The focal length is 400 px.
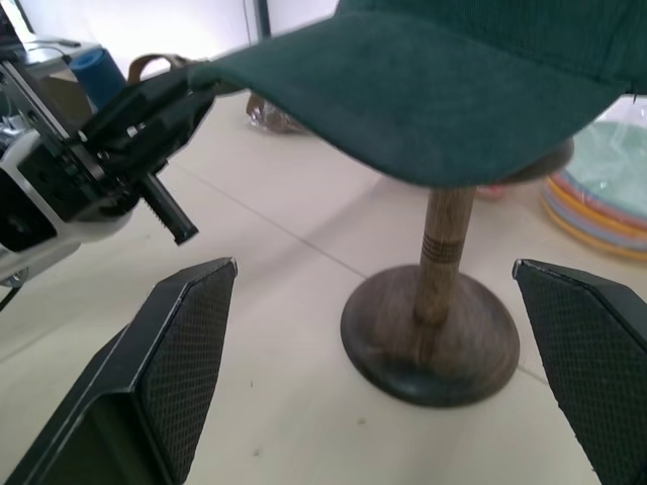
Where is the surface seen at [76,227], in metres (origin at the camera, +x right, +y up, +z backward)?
(-0.129, 0.008, -0.210)

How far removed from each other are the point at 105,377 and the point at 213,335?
0.030m

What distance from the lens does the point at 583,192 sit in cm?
42.5

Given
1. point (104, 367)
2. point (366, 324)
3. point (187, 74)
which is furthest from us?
point (366, 324)

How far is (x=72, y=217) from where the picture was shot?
0.667 ft

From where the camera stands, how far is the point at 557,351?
8.4 centimetres

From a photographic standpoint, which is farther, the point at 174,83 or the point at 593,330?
the point at 174,83

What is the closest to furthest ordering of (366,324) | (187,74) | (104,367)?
(104,367) < (187,74) < (366,324)

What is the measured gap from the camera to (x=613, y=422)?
67mm

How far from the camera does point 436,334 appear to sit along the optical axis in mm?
341

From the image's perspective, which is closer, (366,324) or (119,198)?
(119,198)

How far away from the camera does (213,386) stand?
0.084 metres

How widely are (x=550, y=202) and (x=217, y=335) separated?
488 mm

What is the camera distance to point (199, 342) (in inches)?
3.02

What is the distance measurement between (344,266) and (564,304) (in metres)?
0.365

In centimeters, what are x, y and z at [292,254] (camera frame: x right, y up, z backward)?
(-3.0, -1.3, -46.5)

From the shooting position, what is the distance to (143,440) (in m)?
0.060

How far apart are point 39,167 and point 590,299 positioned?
228mm

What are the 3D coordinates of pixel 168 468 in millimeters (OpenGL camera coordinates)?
(-24, -36, -64)

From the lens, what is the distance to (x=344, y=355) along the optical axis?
354 mm

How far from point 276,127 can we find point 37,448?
654 mm

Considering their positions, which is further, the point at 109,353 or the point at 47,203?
the point at 47,203
